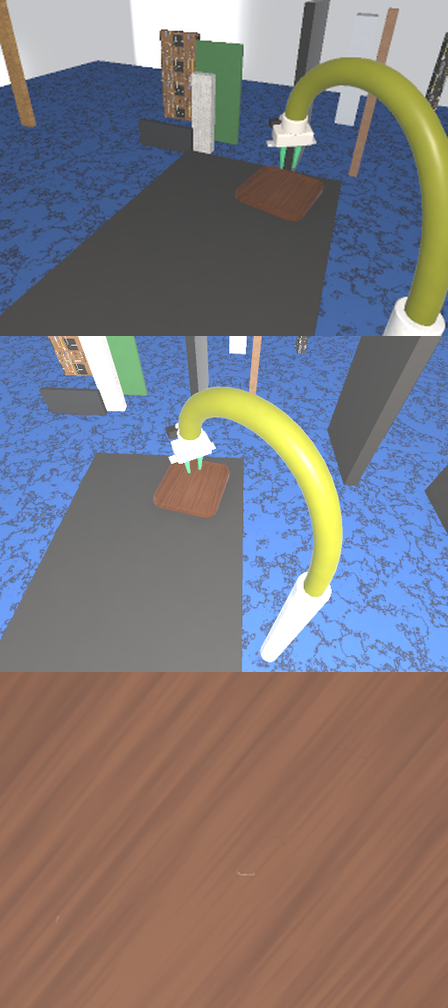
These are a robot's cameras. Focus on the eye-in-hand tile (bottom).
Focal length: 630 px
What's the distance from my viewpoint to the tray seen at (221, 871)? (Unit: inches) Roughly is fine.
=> 8 inches
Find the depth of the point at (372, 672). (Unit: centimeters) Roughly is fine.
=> 21 centimeters
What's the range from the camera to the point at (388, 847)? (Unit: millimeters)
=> 212 millimeters
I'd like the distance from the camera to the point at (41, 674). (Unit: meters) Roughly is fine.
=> 0.20 meters
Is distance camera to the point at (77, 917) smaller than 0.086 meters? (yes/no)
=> no
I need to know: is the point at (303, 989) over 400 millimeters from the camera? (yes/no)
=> no
